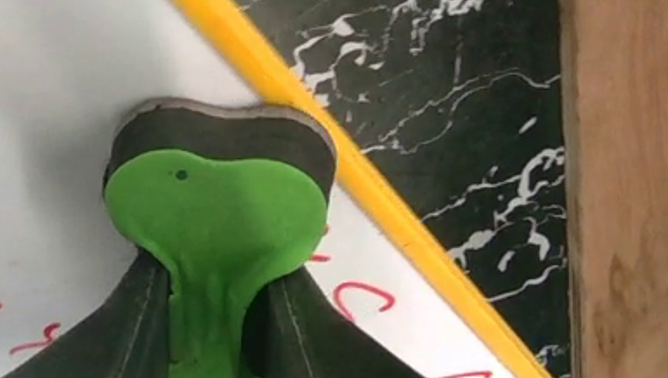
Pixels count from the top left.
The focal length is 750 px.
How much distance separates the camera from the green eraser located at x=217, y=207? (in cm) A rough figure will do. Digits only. 12
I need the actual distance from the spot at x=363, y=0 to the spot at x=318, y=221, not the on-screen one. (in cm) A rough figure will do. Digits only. 24
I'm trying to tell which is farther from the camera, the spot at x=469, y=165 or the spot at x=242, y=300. spot at x=469, y=165
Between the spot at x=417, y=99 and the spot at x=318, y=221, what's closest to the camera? spot at x=318, y=221
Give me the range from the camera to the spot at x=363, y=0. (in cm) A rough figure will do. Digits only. 34
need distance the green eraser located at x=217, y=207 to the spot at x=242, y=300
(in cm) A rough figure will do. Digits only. 2
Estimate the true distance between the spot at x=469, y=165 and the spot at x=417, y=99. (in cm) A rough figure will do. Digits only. 4
